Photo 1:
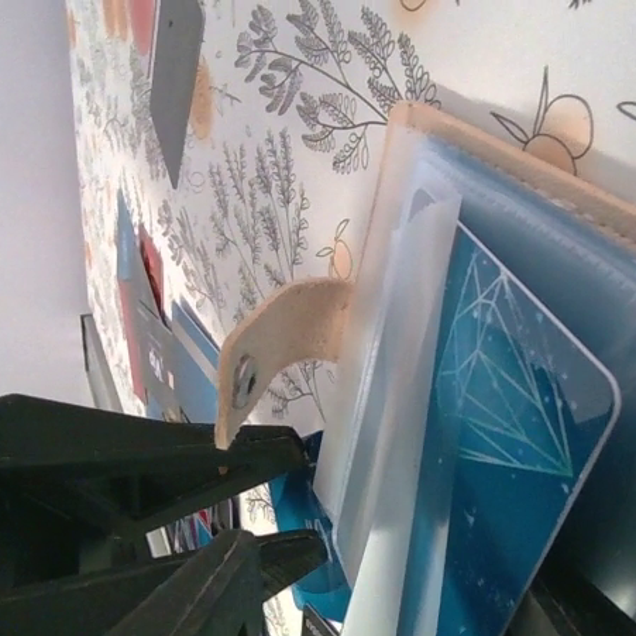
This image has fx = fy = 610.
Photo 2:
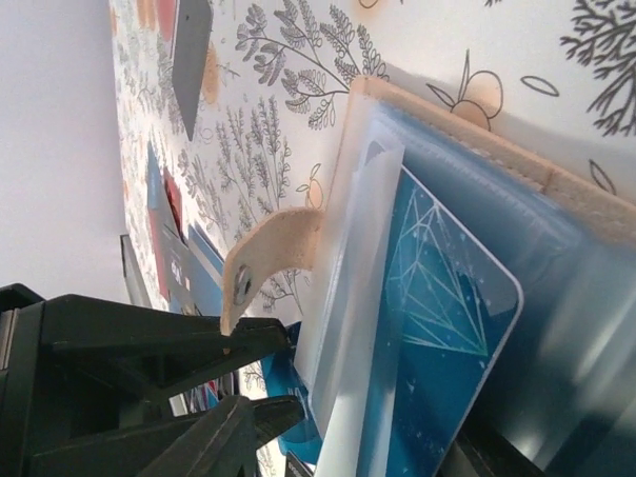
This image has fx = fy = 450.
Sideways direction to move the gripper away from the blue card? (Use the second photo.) left
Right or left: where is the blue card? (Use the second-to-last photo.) right
